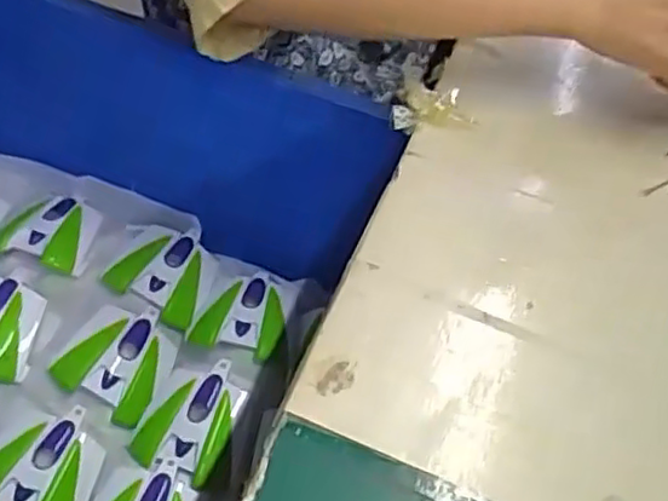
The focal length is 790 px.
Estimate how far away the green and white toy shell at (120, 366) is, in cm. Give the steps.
Edge pixels: (151, 308), (91, 395)
Real span ≈ 9.3 cm
Span in the image = √((151 − 91)² + (395 − 308)²) = 106 px
Depth = focal length × real span / span in the image = 790 × 9.3 / 106 = 69.3 cm
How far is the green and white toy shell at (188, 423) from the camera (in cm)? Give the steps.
Edge pixels: (229, 360), (175, 464)
Real span ≈ 9.9 cm
Span in the image = √((229 − 175)² + (464 − 360)²) = 117 px
Depth = focal length × real span / span in the image = 790 × 9.9 / 117 = 66.8 cm
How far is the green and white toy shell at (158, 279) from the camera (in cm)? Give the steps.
Edge pixels: (107, 266), (193, 320)
Real span ≈ 9.6 cm
Span in the image = √((193 − 107)² + (320 − 266)²) = 102 px
Depth = focal length × real span / span in the image = 790 × 9.6 / 102 = 74.4 cm
